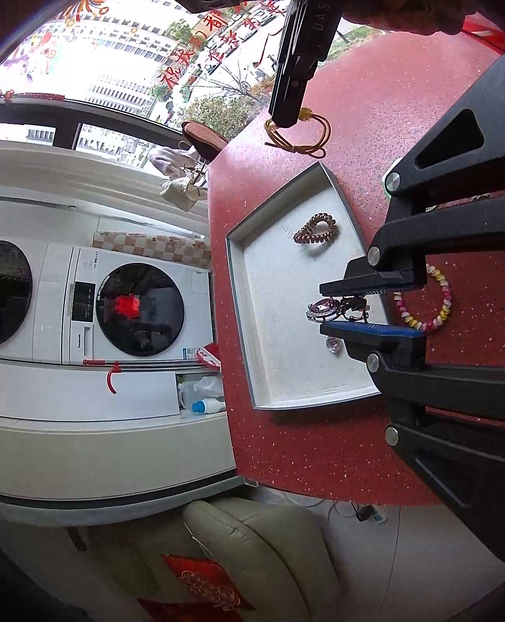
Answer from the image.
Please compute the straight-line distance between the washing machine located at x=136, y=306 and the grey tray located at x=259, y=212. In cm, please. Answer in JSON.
{"estimate_cm": 99.3}
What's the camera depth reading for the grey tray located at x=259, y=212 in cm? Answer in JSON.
{"estimate_cm": 36.4}
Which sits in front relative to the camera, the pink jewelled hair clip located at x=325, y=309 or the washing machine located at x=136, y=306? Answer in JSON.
{"estimate": "pink jewelled hair clip"}
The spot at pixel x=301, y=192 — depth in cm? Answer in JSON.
{"estimate_cm": 32.8}
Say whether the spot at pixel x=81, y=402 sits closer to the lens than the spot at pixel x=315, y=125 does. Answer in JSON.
{"estimate": false}
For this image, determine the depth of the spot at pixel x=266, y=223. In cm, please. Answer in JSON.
{"estimate_cm": 38.5}
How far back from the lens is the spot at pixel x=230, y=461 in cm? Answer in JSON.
{"estimate_cm": 91.8}
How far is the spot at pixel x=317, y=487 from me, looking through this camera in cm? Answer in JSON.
{"estimate_cm": 26.9}
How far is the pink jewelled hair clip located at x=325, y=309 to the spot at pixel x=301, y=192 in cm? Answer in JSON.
{"estimate_cm": 26.8}
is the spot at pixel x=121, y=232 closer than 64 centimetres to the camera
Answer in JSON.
{"estimate": false}
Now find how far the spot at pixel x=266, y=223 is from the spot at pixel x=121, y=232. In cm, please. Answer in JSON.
{"estimate_cm": 122.7}
